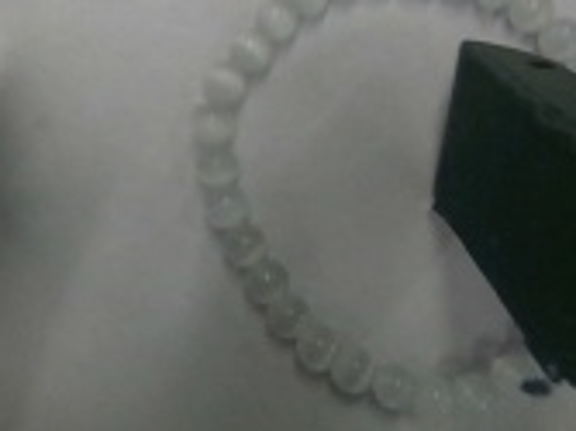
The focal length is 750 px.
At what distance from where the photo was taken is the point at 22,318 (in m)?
0.100

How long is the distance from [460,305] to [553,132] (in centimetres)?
3.7

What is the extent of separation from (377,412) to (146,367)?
0.032 m

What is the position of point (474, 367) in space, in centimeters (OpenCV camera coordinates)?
(2.5, 2.1, 11.0)

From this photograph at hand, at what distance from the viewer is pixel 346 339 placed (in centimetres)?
10.7

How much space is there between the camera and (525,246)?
8.5 centimetres

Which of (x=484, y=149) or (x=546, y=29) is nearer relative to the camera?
(x=484, y=149)

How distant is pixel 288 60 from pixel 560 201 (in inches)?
1.71

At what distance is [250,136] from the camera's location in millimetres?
105

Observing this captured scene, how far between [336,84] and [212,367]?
0.142ft

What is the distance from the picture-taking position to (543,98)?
83 mm

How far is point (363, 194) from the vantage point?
108mm

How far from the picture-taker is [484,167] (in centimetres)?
9.1

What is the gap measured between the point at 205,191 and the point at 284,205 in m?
0.011

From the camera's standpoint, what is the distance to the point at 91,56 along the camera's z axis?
0.334ft

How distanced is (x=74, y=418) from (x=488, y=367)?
0.057 metres

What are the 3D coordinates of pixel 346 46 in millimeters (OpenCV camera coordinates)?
(8, -24, 108)

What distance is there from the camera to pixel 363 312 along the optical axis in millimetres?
108

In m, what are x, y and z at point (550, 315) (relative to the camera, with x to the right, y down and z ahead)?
(0.026, 0.010, 0.082)
